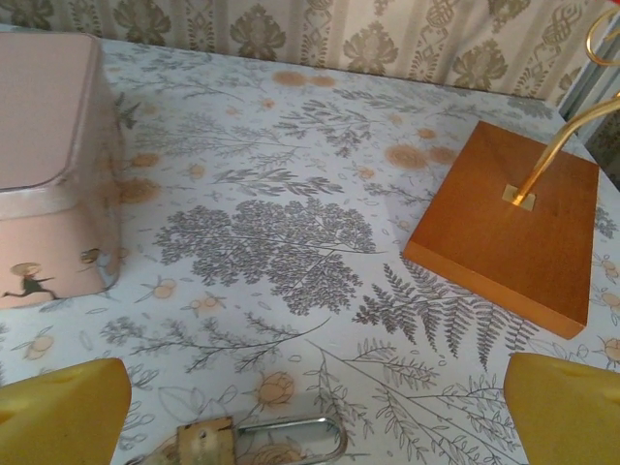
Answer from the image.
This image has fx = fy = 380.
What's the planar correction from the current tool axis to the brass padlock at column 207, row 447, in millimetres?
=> Left by 48mm, down by 87mm
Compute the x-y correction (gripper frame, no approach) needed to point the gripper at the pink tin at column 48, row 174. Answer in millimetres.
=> Left by 120mm, up by 23mm
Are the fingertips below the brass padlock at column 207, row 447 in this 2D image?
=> No
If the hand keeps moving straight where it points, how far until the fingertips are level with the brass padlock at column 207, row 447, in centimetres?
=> 4.3cm
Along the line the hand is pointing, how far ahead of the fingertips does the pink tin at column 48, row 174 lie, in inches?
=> 3.8in
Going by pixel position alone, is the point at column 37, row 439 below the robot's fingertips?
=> Yes
